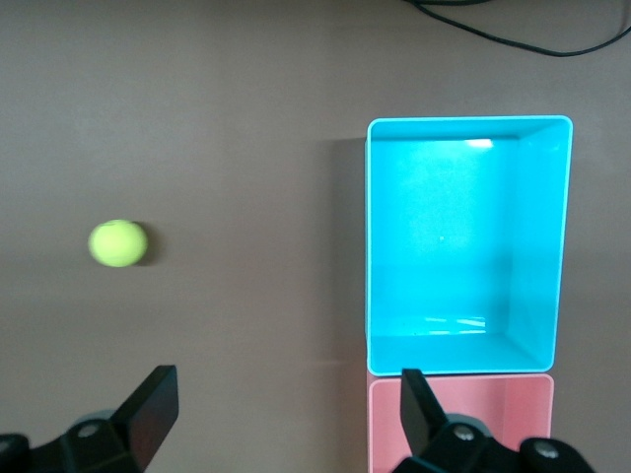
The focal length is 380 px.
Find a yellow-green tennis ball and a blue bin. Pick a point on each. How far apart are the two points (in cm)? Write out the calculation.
Yellow-green tennis ball: at (116, 243), depth ≈ 51.7 cm
Blue bin: at (467, 192), depth ≈ 54.9 cm
Difference across the image ≈ 49.6 cm
Depth difference = 54.9 - 51.7 = 3.2 cm
Straight-line distance = √(difference across the image² + depth difference²) = √(49.6² + 3.2²) = 49.7 cm
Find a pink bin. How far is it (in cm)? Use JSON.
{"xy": [514, 404], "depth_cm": 56.8}
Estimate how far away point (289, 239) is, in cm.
56.0
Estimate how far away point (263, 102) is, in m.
0.53
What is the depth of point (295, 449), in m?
0.60
